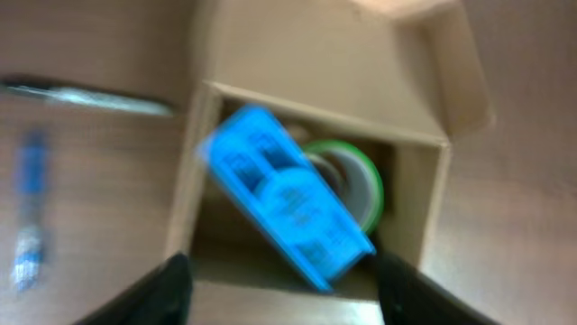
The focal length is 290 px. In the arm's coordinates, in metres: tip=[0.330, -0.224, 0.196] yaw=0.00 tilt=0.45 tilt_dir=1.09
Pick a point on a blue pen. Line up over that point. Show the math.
Blue pen: at (32, 153)
Going straight down, the gripper lands at: (253, 203)
Gap right in the image ≈ -0.186 m
Gap up in the image ≈ 0.031 m
Image right, in the arm's axes = (cos(yaw), sin(yaw)) = (cos(0.00), sin(0.00)) = (1.000, 0.000)
Image up, in the arm's axes = (-sin(yaw), cos(yaw)) = (0.000, 1.000)
Move = gap right × image right + gap up × image up = -0.186 × (1.000, 0.000) + 0.031 × (0.000, 1.000) = (-0.186, 0.031) m
Goal = tip + move = (0.330, -0.224) + (-0.186, 0.031) = (0.144, -0.193) m
Length of the move = √((-0.186)² + 0.031²) = 0.189 m
Already lined up (within 0.02 m)? 0.189 ≥ 0.02, so no
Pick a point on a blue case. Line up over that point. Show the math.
Blue case: at (263, 171)
Going straight down, the gripper lands at: (253, 203)
Gap right in the image ≈ 0.007 m
Gap up in the image ≈ 0.022 m
Image right, in the arm's axes = (cos(yaw), sin(yaw)) = (cos(0.00), sin(0.00)) = (1.000, 0.000)
Image up, in the arm's axes = (-sin(yaw), cos(yaw)) = (0.000, 1.000)
Move = gap right × image right + gap up × image up = 0.007 × (1.000, 0.000) + 0.022 × (0.000, 1.000) = (0.007, 0.022) m
Goal = tip + move = (0.330, -0.224) + (0.007, 0.022) = (0.337, -0.202) m
Length of the move = √(0.007² + 0.022²) = 0.023 m
Already lined up (within 0.02 m)? 0.023 ≥ 0.02, so no
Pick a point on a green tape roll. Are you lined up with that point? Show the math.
Green tape roll: at (363, 198)
Going straight down, the gripper lands at: (253, 203)
Gap right in the image ≈ 0.100 m
Gap up in the image ≈ -0.005 m
Image right, in the arm's axes = (cos(yaw), sin(yaw)) = (cos(0.00), sin(0.00)) = (1.000, 0.000)
Image up, in the arm's axes = (-sin(yaw), cos(yaw)) = (0.000, 1.000)
Move = gap right × image right + gap up × image up = 0.100 × (1.000, 0.000) + (-0.005) × (0.000, 1.000) = (0.100, -0.005) m
Goal = tip + move = (0.330, -0.224) + (0.100, -0.005) = (0.430, -0.229) m
Length of the move = √(0.100² + (-0.005)²) = 0.100 m
Lined up (within 0.02 m)? 0.100 ≥ 0.02, so no
